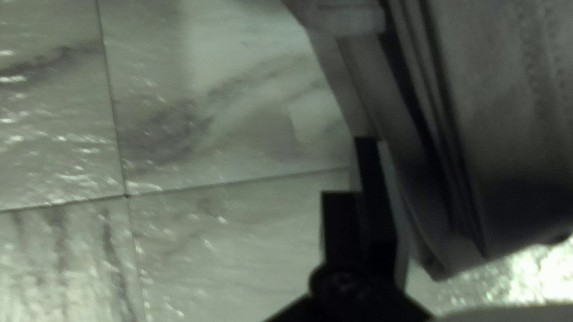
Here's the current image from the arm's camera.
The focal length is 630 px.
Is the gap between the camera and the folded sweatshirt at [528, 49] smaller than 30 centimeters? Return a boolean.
True
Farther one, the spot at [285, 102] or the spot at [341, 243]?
spot at [285, 102]
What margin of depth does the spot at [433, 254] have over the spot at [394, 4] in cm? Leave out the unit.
2.2
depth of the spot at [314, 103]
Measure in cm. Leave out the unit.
17.3
